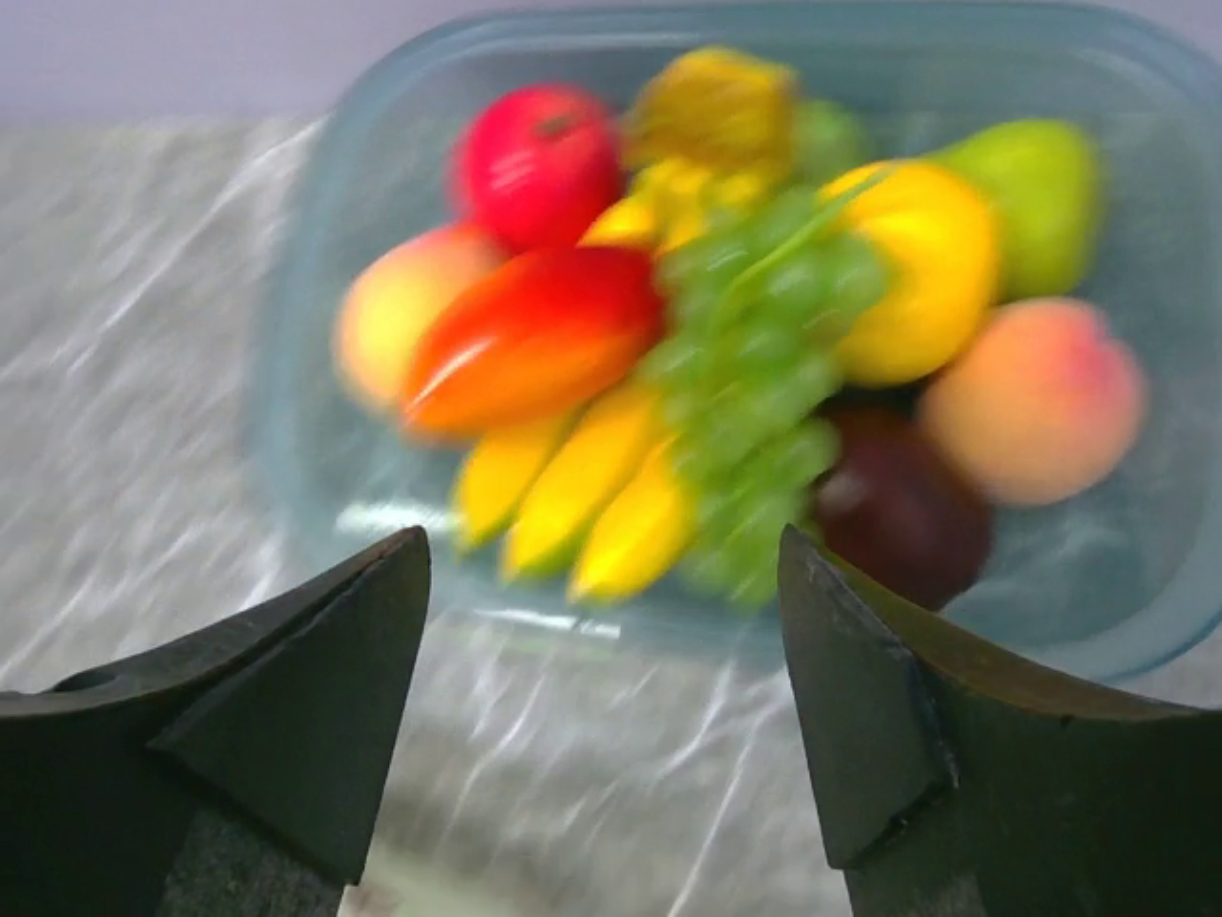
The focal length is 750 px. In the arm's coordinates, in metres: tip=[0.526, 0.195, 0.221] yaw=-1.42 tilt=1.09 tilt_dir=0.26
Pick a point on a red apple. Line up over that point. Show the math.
Red apple: pixel (537, 163)
Where the gripper would land: (709, 582)
Gap right in the picture ≈ -0.058 m
Gap up in the picture ≈ 0.166 m
Picture right, in the arm's axes = (cos(yaw), sin(yaw)) = (cos(-1.42), sin(-1.42)) = (0.150, -0.989)
Picture up, in the arm's axes = (-sin(yaw), cos(yaw)) = (0.989, 0.150)
Move = gap right × picture right + gap up × picture up = -0.058 × (0.150, -0.989) + 0.166 × (0.989, 0.150) = (0.155, 0.082) m
New position = tip + move = (0.526, 0.195) + (0.155, 0.082) = (0.681, 0.277) m
Distance to move = √(0.155² + 0.082²) = 0.175 m
Lined up before the move (within 0.02 m)? 0.175 ≥ 0.02, so no
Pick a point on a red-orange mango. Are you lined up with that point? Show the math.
Red-orange mango: pixel (526, 337)
Where the gripper would land: (709, 582)
Gap right in the picture ≈ -0.046 m
Gap up in the picture ≈ 0.077 m
Picture right, in the arm's axes = (cos(yaw), sin(yaw)) = (cos(-1.42), sin(-1.42)) = (0.150, -0.989)
Picture up, in the arm's axes = (-sin(yaw), cos(yaw)) = (0.989, 0.150)
Move = gap right × picture right + gap up × picture up = -0.046 × (0.150, -0.989) + 0.077 × (0.989, 0.150) = (0.069, 0.057) m
New position = tip + move = (0.526, 0.195) + (0.069, 0.057) = (0.595, 0.252) m
Distance to move = √(0.069² + 0.057²) = 0.089 m
Lined up (within 0.02 m)? 0.089 ≥ 0.02, so no
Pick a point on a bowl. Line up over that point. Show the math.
Bowl: pixel (306, 285)
Where the gripper would land: (709, 582)
Gap right in the picture ≈ -0.157 m
Gap up in the picture ≈ 0.121 m
Picture right, in the arm's axes = (cos(yaw), sin(yaw)) = (cos(-1.42), sin(-1.42)) = (0.150, -0.989)
Picture up, in the arm's axes = (-sin(yaw), cos(yaw)) = (0.989, 0.150)
Move = gap right × picture right + gap up × picture up = -0.157 × (0.150, -0.989) + 0.121 × (0.989, 0.150) = (0.096, 0.173) m
New position = tip + move = (0.526, 0.195) + (0.096, 0.173) = (0.622, 0.368) m
Distance to move = √(0.096² + 0.173²) = 0.198 m
Lined up before the move (within 0.02 m)? 0.198 ≥ 0.02, so no
